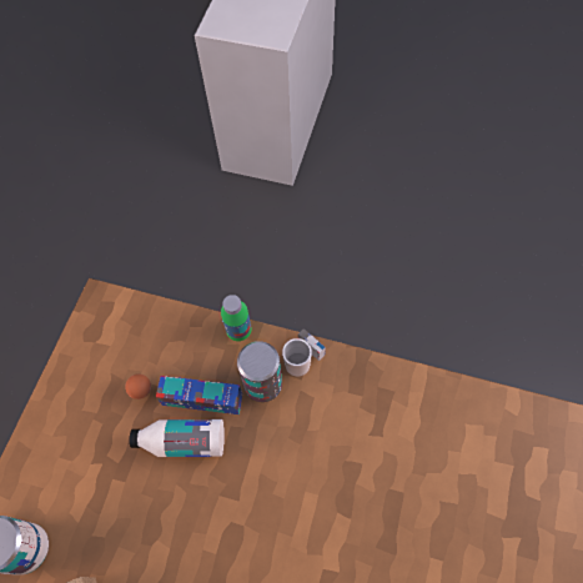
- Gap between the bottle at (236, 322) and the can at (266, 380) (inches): 2.3
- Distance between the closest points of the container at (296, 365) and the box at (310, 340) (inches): 0.3
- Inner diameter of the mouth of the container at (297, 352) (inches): 1.7
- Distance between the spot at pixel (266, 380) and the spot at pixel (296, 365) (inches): 3.3
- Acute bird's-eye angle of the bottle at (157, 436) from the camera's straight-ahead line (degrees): 87
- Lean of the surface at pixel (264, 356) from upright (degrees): 90
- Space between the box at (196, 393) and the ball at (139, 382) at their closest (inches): 0.8
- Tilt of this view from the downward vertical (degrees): 27
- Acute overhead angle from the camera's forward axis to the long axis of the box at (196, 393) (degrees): 80
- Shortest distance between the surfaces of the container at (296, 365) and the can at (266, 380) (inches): 0.5
